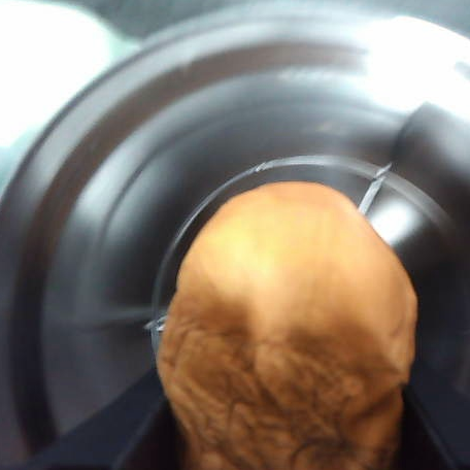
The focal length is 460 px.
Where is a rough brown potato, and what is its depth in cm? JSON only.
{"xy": [287, 353], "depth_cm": 7.2}
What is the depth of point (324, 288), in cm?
7.5
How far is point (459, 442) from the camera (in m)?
0.07
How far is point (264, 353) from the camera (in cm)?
7.2
